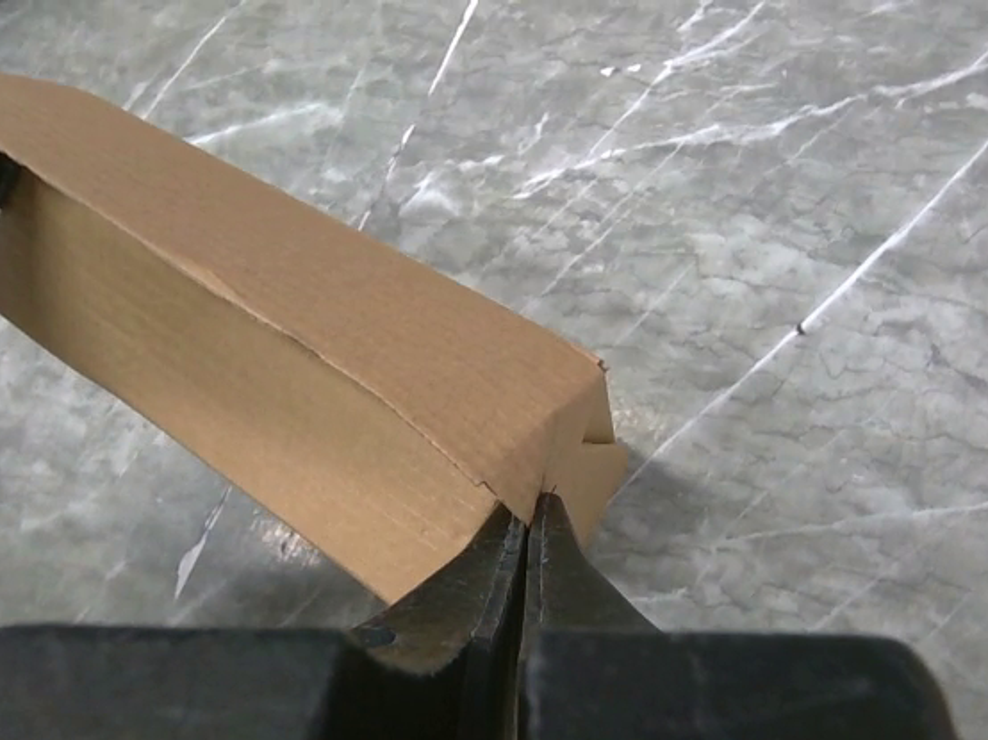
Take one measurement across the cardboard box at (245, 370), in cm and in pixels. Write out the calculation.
True size ≈ 6.5 cm
Endpoints: (199, 456), (327, 217)
Size in pixels = √((327 − 199)² + (456 − 217)²) = 271 px
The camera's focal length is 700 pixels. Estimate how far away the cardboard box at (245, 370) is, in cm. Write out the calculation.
Depth = focal length × true size ÷ size in pixels = 700 × 6.5 ÷ 271 = 16.8 cm
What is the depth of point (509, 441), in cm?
12.4
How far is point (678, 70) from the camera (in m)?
0.265
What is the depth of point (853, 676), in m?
0.032
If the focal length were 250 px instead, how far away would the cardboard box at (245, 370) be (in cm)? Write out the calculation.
Depth = focal length × true size ÷ size in pixels = 250 × 6.5 ÷ 271 = 6.0 cm
